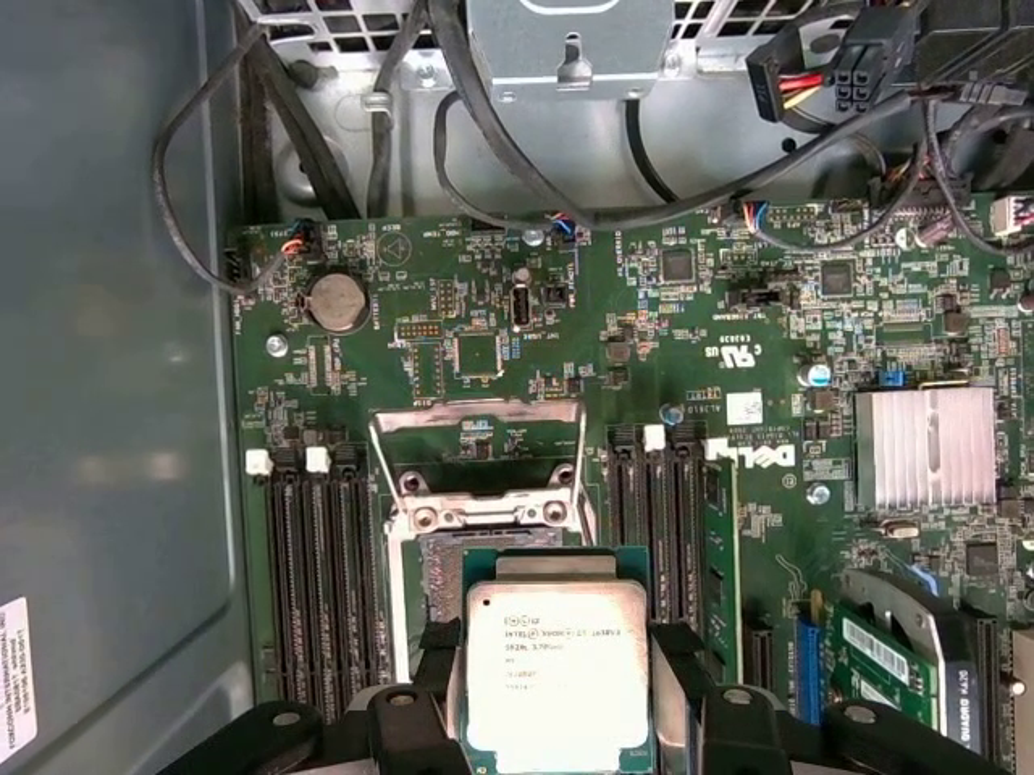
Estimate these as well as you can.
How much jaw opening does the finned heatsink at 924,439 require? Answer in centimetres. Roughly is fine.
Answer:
5 centimetres
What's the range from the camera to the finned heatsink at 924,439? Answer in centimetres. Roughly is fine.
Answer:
22 centimetres
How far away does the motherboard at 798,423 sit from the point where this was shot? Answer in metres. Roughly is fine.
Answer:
0.23 metres
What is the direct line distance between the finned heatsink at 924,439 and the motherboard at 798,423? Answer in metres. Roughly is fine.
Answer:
0.04 metres
